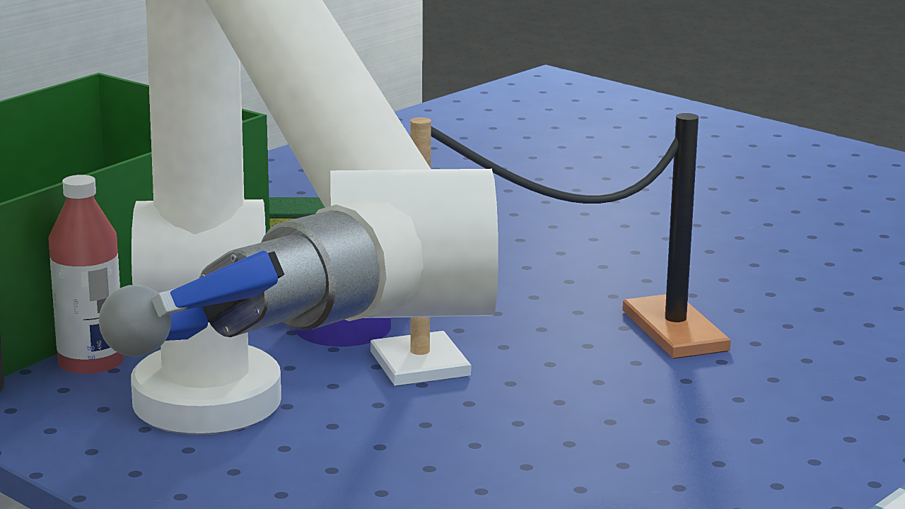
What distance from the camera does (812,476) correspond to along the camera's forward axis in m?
1.61

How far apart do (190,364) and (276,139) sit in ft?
3.82

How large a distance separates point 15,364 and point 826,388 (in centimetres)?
77.4

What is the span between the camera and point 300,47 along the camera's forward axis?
4.573 ft

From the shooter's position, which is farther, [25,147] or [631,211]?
[631,211]

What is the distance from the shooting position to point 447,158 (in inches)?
94.69

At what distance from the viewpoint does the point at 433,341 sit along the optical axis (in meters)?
1.83

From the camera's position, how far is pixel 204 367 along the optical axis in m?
1.68

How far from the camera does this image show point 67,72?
248.4 cm

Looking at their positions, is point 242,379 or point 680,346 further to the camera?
point 680,346

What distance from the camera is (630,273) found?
2043 mm

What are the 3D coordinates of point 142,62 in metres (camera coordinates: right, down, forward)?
(-0.427, -0.264, 2.576)

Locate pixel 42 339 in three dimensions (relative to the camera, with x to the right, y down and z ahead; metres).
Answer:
(-0.397, 0.082, 1.812)

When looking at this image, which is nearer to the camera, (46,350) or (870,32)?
(46,350)

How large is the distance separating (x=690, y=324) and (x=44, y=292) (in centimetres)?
63.7

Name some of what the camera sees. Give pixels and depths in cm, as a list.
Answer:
- bottle (83, 278): 175.5 cm

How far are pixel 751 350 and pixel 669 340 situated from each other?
0.09 metres

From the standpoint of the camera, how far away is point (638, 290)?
1996 millimetres
